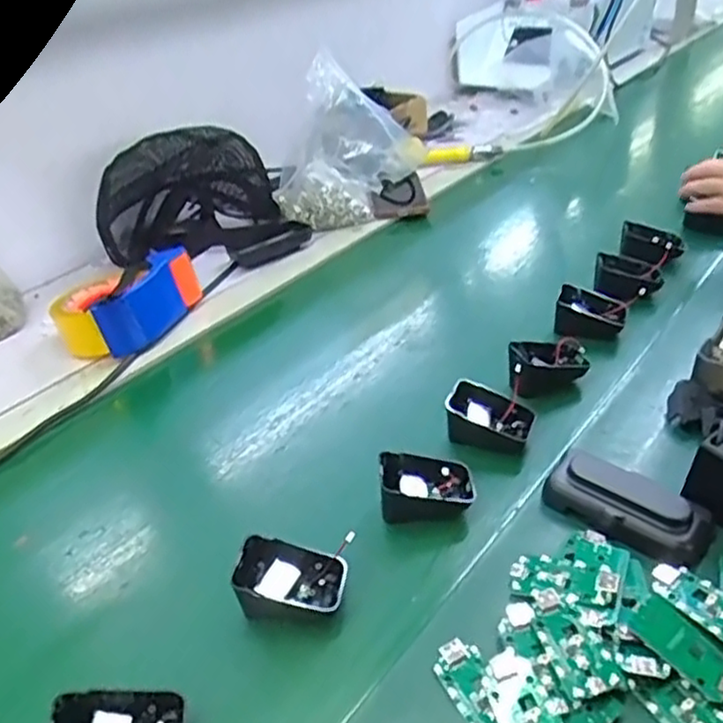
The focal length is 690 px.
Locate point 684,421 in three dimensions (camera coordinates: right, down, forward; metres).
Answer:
(0.262, 0.048, 0.562)

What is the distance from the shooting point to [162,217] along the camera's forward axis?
1.017m

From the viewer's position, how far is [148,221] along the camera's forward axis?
990 mm

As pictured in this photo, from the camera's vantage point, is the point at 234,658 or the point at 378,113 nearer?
the point at 234,658

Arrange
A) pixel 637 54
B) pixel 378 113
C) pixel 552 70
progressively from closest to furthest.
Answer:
pixel 378 113, pixel 552 70, pixel 637 54

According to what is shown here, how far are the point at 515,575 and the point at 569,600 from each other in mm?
39

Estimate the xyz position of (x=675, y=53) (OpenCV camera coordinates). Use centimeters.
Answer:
(78.2, -76.7, 172.9)

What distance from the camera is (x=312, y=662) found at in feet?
1.409

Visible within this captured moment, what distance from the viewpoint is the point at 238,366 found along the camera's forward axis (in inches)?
33.88

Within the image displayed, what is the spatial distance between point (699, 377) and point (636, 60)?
161.3 centimetres

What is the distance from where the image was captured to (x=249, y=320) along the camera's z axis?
0.862 metres

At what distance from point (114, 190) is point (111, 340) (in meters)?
0.248

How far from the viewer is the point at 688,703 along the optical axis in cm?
37.7

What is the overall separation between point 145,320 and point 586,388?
17.73 inches

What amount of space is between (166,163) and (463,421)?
568 mm

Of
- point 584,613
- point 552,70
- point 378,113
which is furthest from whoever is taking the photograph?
point 552,70

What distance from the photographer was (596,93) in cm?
121.6

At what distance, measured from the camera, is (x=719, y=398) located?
1.845 ft

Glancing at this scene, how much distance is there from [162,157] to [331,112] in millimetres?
226

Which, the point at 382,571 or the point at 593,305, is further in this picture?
the point at 593,305

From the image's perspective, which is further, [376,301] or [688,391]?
[376,301]

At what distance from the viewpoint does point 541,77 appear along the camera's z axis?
1358 mm

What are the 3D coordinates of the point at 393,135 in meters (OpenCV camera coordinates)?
(0.041, -0.286, 0.878)
